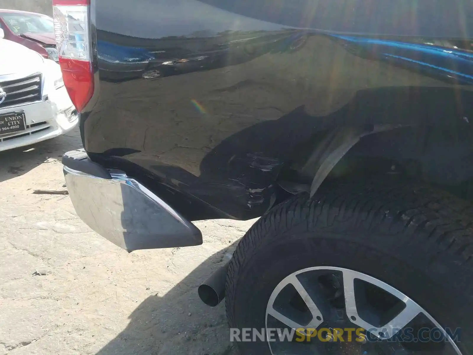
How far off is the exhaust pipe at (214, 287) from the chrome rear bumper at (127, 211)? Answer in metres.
about 0.36 meters
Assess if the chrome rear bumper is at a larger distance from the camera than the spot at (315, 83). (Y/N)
Y
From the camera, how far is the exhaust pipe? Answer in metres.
about 1.55 meters
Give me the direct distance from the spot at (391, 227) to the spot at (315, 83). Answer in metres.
about 0.36 meters
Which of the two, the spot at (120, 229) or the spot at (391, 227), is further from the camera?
the spot at (120, 229)
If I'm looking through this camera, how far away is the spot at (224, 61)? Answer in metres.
about 1.21 meters
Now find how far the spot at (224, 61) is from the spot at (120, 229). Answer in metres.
about 0.56 meters
